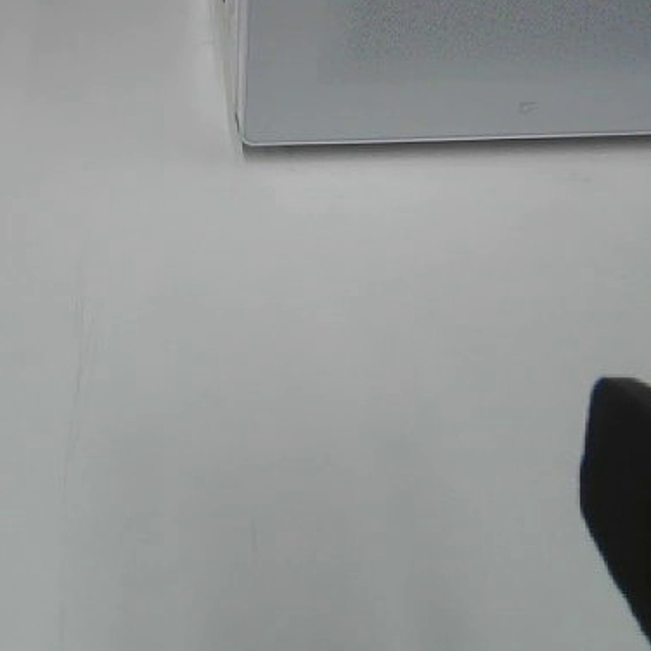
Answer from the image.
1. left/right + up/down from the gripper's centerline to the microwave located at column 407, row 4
right by 9.4 centimeters, then up by 3.0 centimeters
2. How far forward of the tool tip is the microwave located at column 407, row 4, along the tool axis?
37.5 centimeters
